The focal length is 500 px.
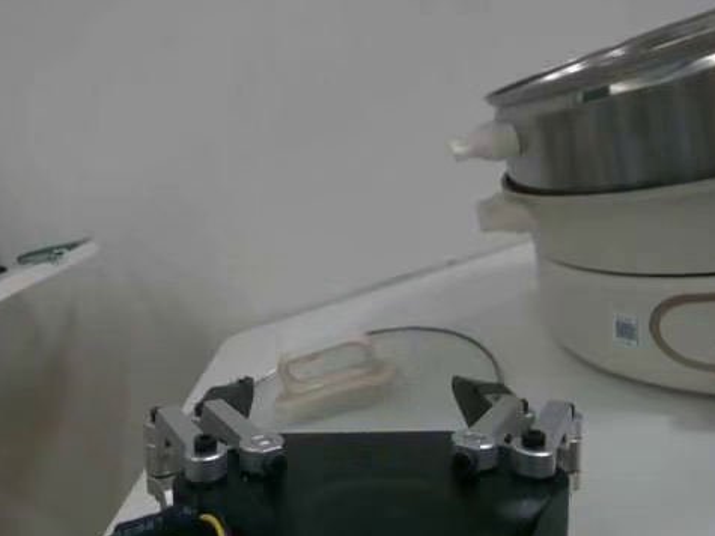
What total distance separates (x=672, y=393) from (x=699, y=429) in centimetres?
3.8

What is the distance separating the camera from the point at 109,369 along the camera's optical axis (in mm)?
799

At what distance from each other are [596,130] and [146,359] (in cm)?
73.1

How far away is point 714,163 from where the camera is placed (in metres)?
0.269

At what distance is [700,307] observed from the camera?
0.301 meters

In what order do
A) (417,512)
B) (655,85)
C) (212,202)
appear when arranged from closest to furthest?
(417,512)
(655,85)
(212,202)

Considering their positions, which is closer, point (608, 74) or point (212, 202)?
point (608, 74)

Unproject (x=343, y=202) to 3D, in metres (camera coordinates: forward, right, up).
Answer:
(0.713, -0.021, 0.094)

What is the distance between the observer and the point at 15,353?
0.796 m

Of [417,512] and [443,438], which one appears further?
[443,438]

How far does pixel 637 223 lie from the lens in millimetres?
306

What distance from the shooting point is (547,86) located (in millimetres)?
319

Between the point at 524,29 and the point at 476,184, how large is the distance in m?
0.203

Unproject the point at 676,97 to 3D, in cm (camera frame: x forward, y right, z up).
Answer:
(26.6, 16.6, 8.9)

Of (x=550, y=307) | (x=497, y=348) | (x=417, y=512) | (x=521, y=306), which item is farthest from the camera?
(x=521, y=306)

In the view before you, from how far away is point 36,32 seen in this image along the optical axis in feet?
2.161

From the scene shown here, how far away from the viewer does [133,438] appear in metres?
0.833

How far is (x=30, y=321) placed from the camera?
0.780 m

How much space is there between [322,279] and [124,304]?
32.4cm

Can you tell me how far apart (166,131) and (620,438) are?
0.651 metres

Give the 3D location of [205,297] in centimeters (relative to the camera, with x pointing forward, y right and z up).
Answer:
(75.9, -23.8, -4.6)

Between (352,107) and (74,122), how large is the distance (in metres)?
0.405

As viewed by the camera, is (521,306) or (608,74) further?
(521,306)
